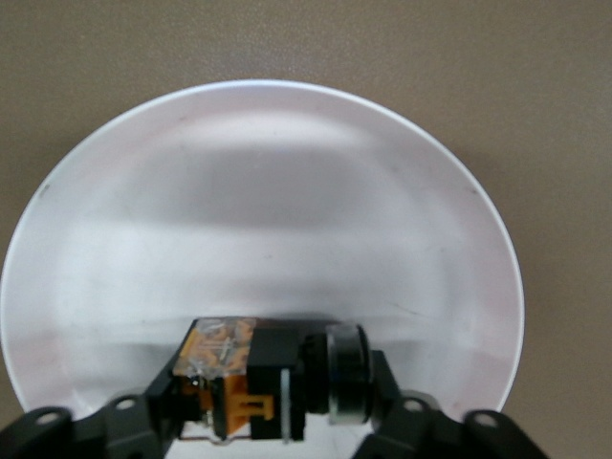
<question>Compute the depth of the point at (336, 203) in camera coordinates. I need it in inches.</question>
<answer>Around 5.4in.</answer>
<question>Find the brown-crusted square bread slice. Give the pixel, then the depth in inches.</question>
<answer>The camera can't see the brown-crusted square bread slice from here.</answer>
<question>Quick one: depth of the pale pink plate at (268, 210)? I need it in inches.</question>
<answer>Around 5.4in.</answer>
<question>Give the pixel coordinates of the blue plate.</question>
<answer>This photo doesn't show any blue plate.</answer>
